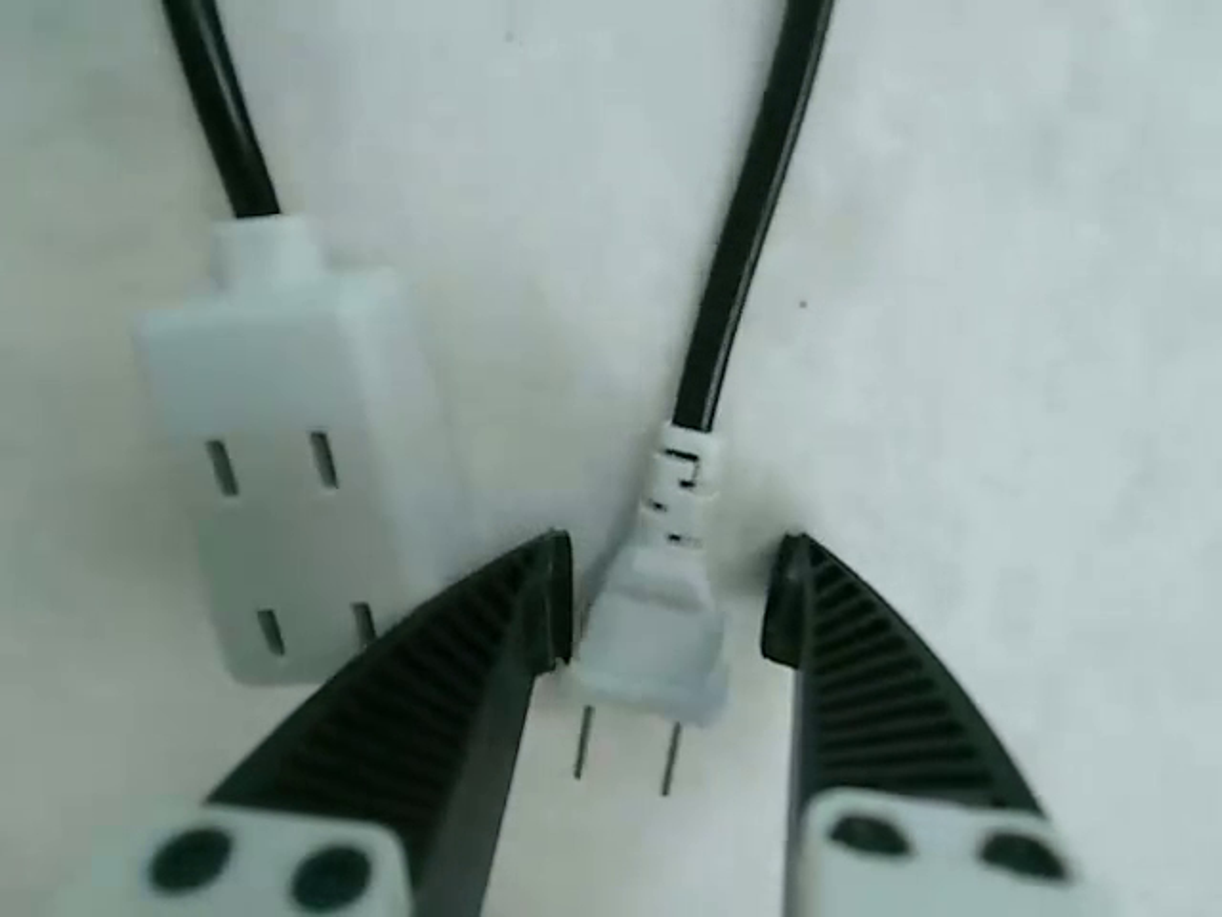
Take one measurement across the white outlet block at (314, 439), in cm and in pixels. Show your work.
Actual span ≈ 3.7 cm
Edge pixels: (179, 478), (440, 404)
Span in the image = √((440 - 179)² + (478 - 404)²) = 271 px
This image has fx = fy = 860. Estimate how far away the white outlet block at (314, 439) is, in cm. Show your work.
Depth = focal length × actual span / span in the image = 860 × 3.7 / 271 = 11.7 cm
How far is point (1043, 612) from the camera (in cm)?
13.8
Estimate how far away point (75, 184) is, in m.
0.120
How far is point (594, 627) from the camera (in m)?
0.135
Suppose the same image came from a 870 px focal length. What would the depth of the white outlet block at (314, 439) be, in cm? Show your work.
Depth = focal length × actual span / span in the image = 870 × 3.7 / 271 = 11.9 cm
